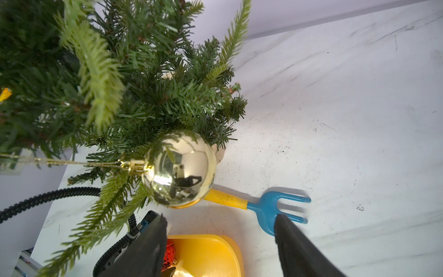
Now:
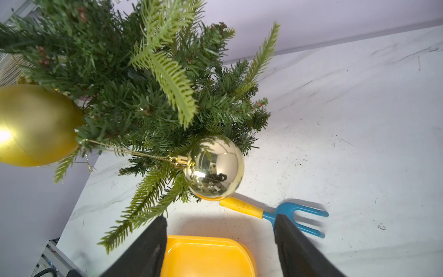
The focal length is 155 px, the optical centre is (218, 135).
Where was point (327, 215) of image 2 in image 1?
[309, 200]
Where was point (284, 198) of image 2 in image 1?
[268, 187]
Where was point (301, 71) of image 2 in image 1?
[283, 54]
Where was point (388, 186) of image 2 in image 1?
[366, 168]
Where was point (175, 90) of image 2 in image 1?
[94, 74]
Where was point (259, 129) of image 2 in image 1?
[237, 119]
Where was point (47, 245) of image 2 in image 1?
[20, 257]
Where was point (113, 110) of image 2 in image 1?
[34, 107]
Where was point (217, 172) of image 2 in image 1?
[185, 175]
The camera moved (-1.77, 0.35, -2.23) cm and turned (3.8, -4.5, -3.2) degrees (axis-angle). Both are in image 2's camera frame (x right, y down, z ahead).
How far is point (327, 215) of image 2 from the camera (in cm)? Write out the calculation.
Match in image 1: (309, 200)
Lens distortion: small, but non-square pixels can throw off triangulation
Depth ≈ 28.8 cm
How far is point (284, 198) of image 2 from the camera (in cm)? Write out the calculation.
Match in image 1: (268, 187)
Lens distortion: small
With the camera's turn undone = (268, 187) rotated by (-3.8, 4.5, 3.2) degrees = (280, 204)
Shift in y = 204 - 198 = 6 px, too small to triangulate
Depth ≈ 33.0 cm
